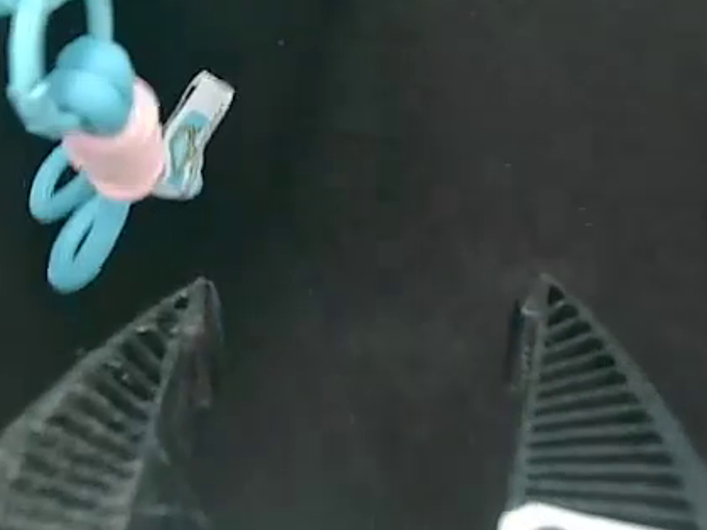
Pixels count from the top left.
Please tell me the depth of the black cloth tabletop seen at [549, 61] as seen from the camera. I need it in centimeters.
26.1 cm
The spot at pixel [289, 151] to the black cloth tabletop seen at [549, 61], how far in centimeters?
9.6 cm
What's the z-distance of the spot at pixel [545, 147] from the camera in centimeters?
25.4 cm
